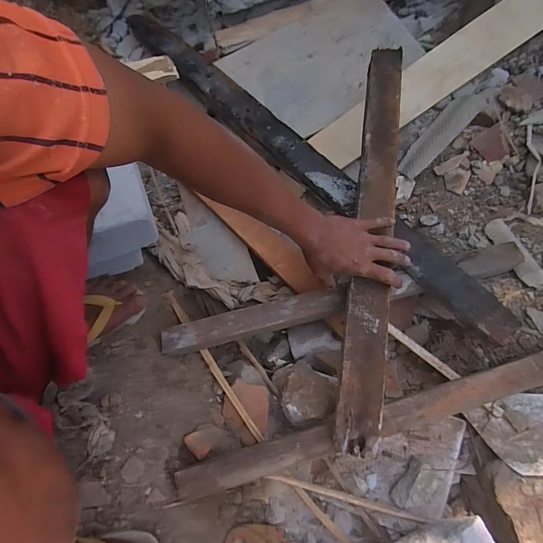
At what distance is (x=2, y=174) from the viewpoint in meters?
0.166

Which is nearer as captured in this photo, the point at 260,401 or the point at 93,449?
the point at 93,449

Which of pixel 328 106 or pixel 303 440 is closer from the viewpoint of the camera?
pixel 303 440

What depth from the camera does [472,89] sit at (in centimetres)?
74.6

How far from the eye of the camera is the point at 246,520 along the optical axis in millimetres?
524

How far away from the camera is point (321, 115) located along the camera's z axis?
0.775m

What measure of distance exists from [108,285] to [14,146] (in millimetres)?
443

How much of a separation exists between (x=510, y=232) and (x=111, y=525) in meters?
0.765

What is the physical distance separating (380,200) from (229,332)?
1.023 ft

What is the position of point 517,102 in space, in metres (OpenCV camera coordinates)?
(0.488, -0.339, 0.686)

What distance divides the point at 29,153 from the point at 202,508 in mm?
527

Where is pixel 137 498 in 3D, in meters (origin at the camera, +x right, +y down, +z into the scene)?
(-0.184, 0.308, 0.471)

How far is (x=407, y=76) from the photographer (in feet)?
2.410

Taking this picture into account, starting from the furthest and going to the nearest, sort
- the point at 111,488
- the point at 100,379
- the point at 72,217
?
1. the point at 100,379
2. the point at 111,488
3. the point at 72,217

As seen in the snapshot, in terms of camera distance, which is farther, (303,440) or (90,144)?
(303,440)

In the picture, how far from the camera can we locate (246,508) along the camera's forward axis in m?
0.536

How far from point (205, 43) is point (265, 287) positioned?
0.634m

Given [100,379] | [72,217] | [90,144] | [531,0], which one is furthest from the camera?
[531,0]

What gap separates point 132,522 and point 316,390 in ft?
1.020

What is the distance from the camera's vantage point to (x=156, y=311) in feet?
1.957

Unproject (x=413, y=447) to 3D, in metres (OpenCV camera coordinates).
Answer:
(0.225, 0.280, 0.579)

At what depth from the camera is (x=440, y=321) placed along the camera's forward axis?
2.118 ft

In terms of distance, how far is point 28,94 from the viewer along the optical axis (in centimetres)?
15.4
